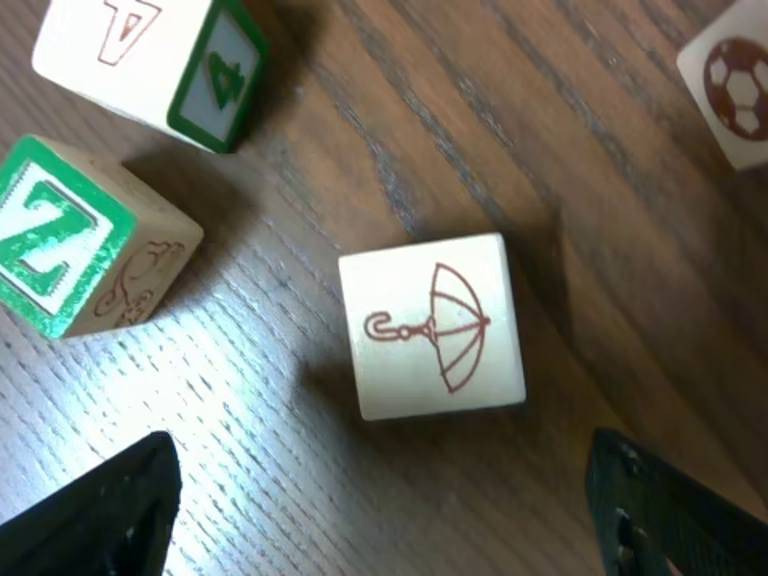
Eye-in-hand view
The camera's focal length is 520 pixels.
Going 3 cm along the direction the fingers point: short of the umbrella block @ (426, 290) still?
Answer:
no
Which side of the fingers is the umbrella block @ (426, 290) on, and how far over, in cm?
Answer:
right: 0.9 cm
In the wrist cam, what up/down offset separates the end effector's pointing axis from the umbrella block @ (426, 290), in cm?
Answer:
up: 3.2 cm
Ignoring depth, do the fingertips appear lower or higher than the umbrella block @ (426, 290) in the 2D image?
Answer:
lower
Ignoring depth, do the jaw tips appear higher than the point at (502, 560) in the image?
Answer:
yes
